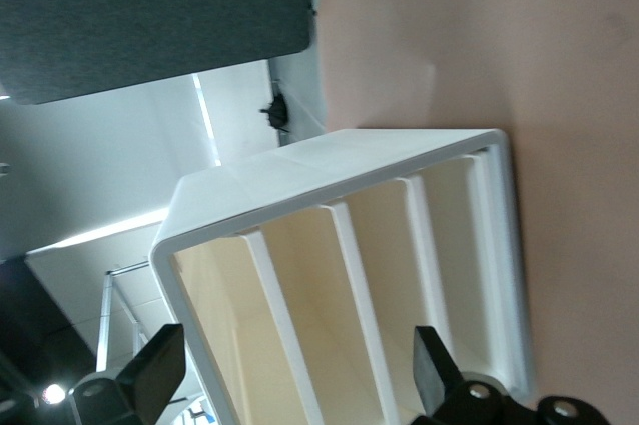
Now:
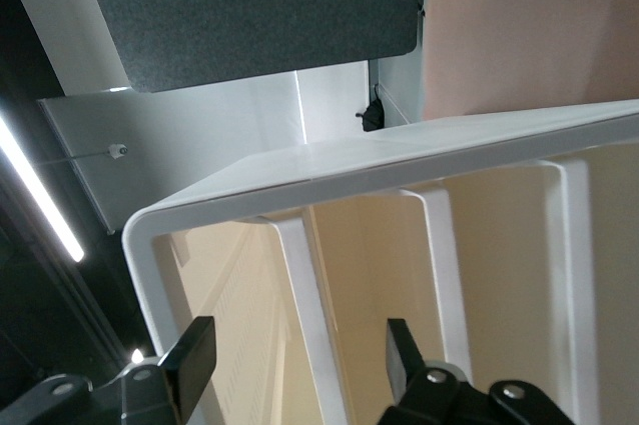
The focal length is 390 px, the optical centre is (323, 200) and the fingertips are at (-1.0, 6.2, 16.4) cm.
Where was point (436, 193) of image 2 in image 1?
[339, 204]
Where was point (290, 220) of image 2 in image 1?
[253, 232]
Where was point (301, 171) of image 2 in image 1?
[254, 200]
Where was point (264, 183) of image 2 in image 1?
[235, 212]
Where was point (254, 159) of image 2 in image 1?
[198, 182]
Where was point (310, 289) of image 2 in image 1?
[274, 285]
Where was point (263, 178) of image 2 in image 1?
[231, 207]
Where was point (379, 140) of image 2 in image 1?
[295, 161]
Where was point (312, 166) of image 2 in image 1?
[259, 194]
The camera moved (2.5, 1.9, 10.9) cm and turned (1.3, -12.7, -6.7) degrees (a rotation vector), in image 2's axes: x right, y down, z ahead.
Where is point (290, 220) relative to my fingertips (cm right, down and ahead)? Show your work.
Same point in image 1: (253, 232)
Lens distortion: small
Corrected for the turn = (253, 232) rotated by (-1.3, 12.7, 6.7) degrees = (336, 237)
Shift in x = 336 − 290 = 46 px
Pixels from centre = 336 − 323 = 13 px
Depth = (focal length × move right − pixels from centre × move ahead) ÷ shift = (390 × 2.5 − 13 × 10.9) ÷ 46 = (975 − 141.7) ÷ 46 = 833.3 ÷ 46 = 18.1 cm
Right of the camera = (x − centre x) × depth ÷ focal length = (290 − 323) × 18.1 ÷ 390 = -1.5 cm
Down from the camera = (y − centre y) × depth ÷ focal length = (220 − 200) × 18.1 ÷ 390 = 0.9 cm
Offset = (right, down, depth) − fingertips = (-1.5, 0.9, 18.1) − (-1.0, 6.2, 16.4) = (-0.5, -5.3, 1.7) cm
Between the fingers? no
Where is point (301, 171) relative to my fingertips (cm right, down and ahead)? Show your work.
Same point in image 1: (254, 200)
Lens distortion: small
Corrected for the turn = (254, 200) rotated by (-1.3, 12.7, 6.7) degrees = (341, 206)
Shift in x = 341 − 301 = 40 px
Pixels from centre = 341 − 323 = 18 px
Depth = (focal length × move right − pixels from centre × move ahead) ÷ shift = (390 × 2.5 − 18 × 10.9) ÷ 40 = (975 − 196.2) ÷ 40 = 778.8 ÷ 40 = 19.5 cm
Right of the camera = (x − centre x) × depth ÷ focal length = (301 − 323) × 19.5 ÷ 390 = -1.1 cm
Down from the camera = (y − centre y) × depth ÷ focal length = (171 − 200) × 19.5 ÷ 390 = -1.4 cm
Offset = (right, down, depth) − fingertips = (-1.1, -1.4, 19.5) − (-1.0, 6.2, 16.4) = (-0.1, -7.6, 3.1) cm
Between the fingers? no
